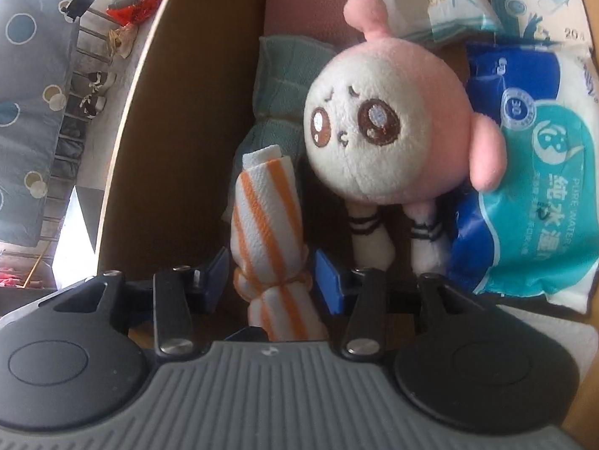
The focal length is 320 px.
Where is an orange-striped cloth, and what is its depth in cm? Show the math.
Location: (269, 251)
Edge pixels: (233, 255), (303, 241)
Size in the image = sqrt((303 - 233)**2 + (255 - 241)**2) = 71 px
True size ~ 3.2 cm
Distance from the camera = focal length * true size / size in the image = 320 * 3.2 / 71 = 14.4 cm
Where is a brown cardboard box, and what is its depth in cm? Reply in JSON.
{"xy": [187, 119], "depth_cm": 21.6}
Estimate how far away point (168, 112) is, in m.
0.203
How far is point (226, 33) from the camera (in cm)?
22.7
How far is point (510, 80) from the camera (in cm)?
11.8
